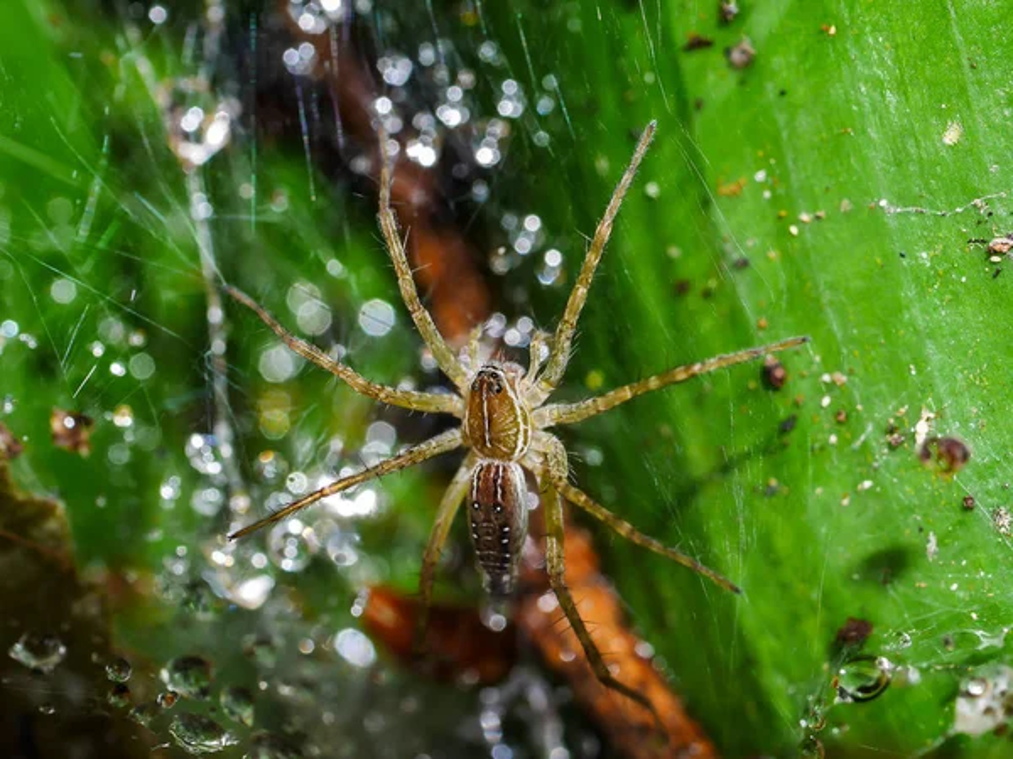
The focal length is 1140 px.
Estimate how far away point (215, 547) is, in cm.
6.8
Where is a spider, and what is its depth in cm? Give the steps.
Position in the image: (505, 430)
Edge pixels: (384, 137), (652, 709)
Size in pixels = sqrt((652 - 384)^2 + (709 - 137)^2) = 632 px
True size: about 3.5 cm
Depth = focal length * true size / size in pixels = 1140 * 3.5 / 632 = 6.3 cm
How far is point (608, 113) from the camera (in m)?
0.06
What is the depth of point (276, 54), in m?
0.07
